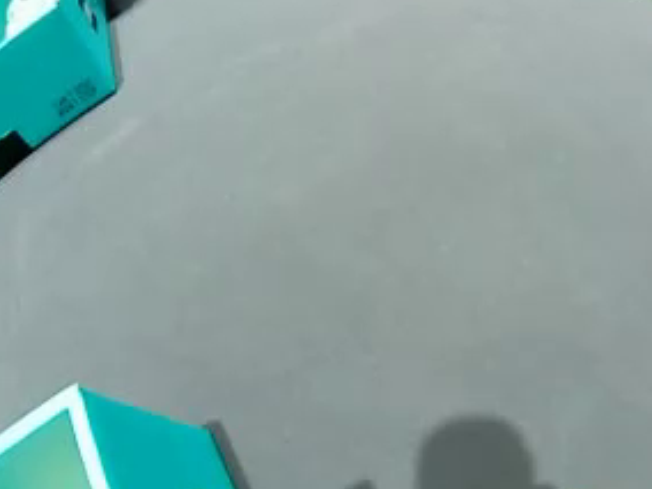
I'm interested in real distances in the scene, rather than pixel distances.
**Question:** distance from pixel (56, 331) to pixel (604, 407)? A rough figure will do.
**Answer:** It's about 43cm.

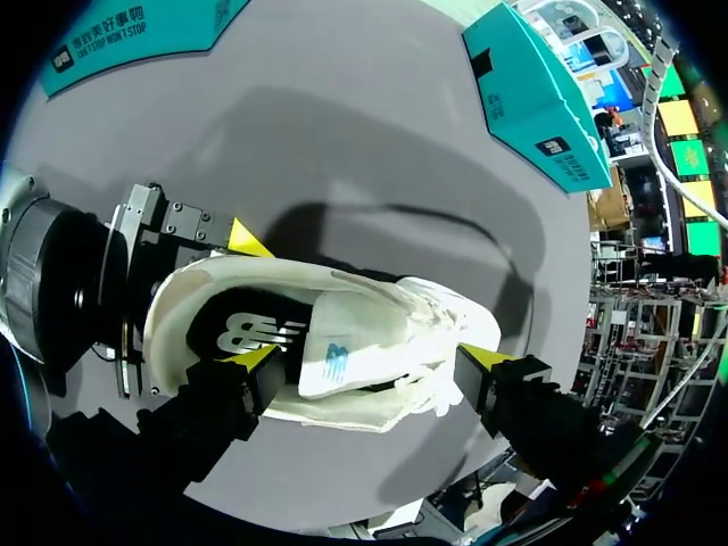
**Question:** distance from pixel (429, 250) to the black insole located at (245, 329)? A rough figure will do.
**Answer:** It's about 19cm.

